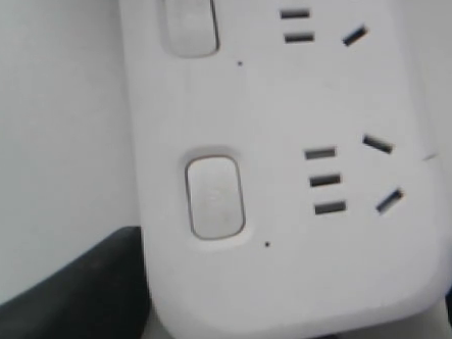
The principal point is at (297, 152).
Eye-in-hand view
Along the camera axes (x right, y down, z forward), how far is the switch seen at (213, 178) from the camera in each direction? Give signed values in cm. (-1.6, 0.5, 9.9)
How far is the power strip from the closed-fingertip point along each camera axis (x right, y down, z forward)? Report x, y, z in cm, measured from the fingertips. (-0.2, -2.0, -2.0)
